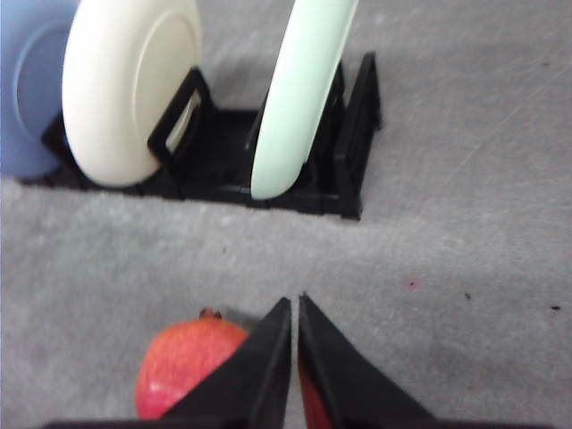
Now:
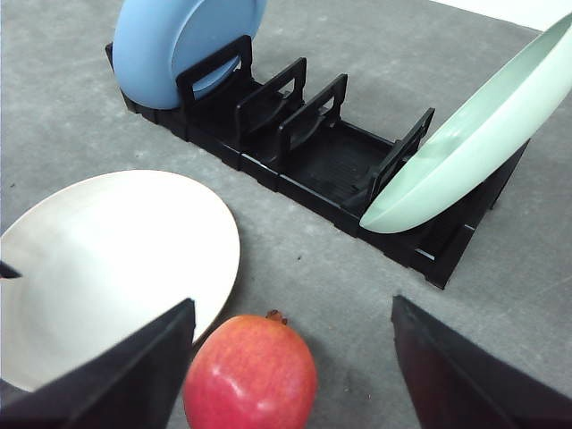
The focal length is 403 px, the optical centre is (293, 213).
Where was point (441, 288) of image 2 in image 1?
[358, 219]
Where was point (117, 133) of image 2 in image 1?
[20, 213]
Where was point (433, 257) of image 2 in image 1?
[336, 196]
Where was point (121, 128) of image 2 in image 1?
[23, 206]
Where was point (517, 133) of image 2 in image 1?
[316, 55]
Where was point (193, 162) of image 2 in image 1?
[98, 207]
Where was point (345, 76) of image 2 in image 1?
[197, 66]
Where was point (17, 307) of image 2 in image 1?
out of view
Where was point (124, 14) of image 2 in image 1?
out of view
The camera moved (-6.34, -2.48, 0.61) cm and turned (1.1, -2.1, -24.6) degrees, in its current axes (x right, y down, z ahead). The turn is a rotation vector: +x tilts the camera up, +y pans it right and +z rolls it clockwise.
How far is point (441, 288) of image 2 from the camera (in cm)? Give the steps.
Same point in image 1: (358, 219)
Lens distortion: small
Corrected for the turn = (358, 219) rotated by (-1.1, 2.1, 24.6) degrees = (363, 256)
Parallax in x = 363 - 441 = -78 px
Pixels from centre = 363 - 293 = 70 px
Depth = (focal length * move right - pixels from centre * move ahead) / parallax = (403 * (-6.34) - 70 * 0.61) / (-78) = (-2555.02 - 42.7) / (-78) = -2597.72 / (-78) = 33.3 cm
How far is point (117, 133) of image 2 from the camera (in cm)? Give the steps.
Same point in image 1: (20, 213)
Lens distortion: small
Corrected for the turn = (20, 213) rotated by (-1.1, 2.1, 24.6) degrees = (64, 113)
Parallax in x = 64 - 117 = -53 px
Pixels from centre = 64 - 293 = -229 px
Depth = (focal length * move right - pixels from centre * move ahead) / parallax = (403 * (-6.34) - (-229) * 0.61) / (-53) = (-2555.02 - (-139.69)) / (-53) = -2415.33 / (-53) = 45.6 cm
